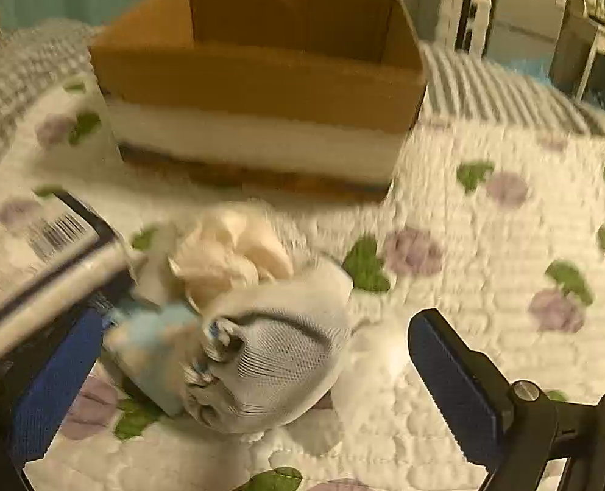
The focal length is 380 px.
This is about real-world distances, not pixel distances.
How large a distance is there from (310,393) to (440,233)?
0.540ft

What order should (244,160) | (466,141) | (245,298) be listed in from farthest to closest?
(466,141)
(244,160)
(245,298)

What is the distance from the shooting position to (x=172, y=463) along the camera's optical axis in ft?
0.493

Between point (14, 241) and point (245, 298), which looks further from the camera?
point (14, 241)

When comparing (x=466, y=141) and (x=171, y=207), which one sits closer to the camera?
(x=171, y=207)

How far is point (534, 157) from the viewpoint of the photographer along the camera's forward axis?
12.31 inches

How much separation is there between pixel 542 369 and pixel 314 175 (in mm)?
208

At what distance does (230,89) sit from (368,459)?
217 mm

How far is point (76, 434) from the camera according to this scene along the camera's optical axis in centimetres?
15.2

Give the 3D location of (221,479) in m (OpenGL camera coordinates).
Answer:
(-0.033, -0.110, -0.148)

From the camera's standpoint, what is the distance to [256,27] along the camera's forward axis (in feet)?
1.114

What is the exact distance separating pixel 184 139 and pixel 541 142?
34.8 cm

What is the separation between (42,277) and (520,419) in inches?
7.49

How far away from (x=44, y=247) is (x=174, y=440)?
0.117m

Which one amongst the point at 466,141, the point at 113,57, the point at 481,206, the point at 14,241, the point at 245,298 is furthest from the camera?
the point at 466,141

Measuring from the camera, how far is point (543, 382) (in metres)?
0.190

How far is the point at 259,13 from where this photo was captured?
1.071ft

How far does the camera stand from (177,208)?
275 mm

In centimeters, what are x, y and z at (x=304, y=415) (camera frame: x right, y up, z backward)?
(0.3, -8.6, -17.5)

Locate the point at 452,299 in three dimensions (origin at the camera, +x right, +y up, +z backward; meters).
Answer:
(0.100, -0.037, -0.235)

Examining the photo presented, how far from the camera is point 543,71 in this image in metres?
1.226

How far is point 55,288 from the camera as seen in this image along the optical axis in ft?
0.492

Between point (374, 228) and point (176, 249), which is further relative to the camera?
point (374, 228)
